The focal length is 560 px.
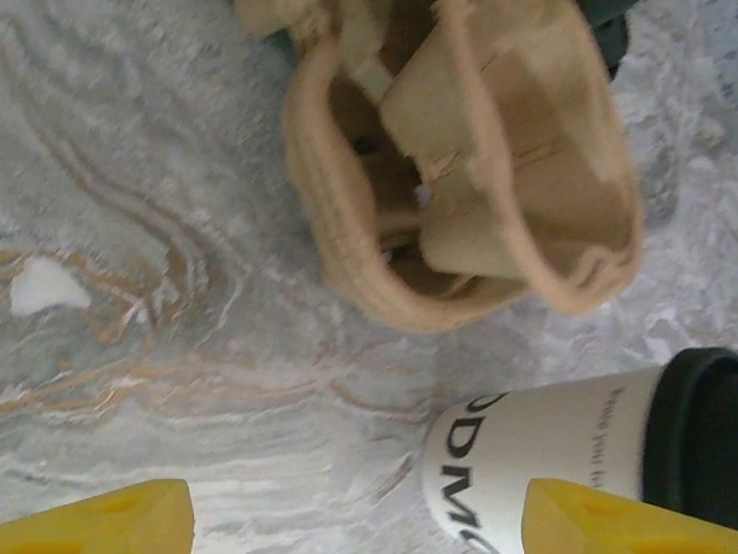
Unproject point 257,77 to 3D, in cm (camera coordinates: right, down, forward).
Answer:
(-4.5, -8.0, 22.6)

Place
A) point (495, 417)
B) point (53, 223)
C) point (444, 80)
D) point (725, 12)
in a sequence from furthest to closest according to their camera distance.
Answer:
point (725, 12) → point (495, 417) → point (53, 223) → point (444, 80)

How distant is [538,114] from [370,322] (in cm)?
10.3

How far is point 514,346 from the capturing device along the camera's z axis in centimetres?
28.7

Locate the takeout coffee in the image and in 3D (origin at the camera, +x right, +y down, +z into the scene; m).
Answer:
[570, 449], at (0.063, 0.054, 0.174)

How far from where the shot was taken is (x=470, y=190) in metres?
0.140

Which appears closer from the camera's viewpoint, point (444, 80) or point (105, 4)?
point (444, 80)

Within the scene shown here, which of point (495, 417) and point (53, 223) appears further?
point (495, 417)

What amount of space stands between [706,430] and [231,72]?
0.201 m

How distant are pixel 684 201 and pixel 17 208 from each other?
1.473 ft

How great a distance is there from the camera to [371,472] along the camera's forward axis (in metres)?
0.220

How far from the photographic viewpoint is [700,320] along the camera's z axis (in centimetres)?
41.9

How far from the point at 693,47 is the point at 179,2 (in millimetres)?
484

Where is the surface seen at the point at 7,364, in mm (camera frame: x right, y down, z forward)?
(-104, 25, 154)

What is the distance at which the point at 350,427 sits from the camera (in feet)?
0.716

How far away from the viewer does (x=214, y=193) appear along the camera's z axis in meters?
0.204

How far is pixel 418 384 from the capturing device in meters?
0.243

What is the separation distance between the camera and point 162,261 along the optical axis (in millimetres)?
187
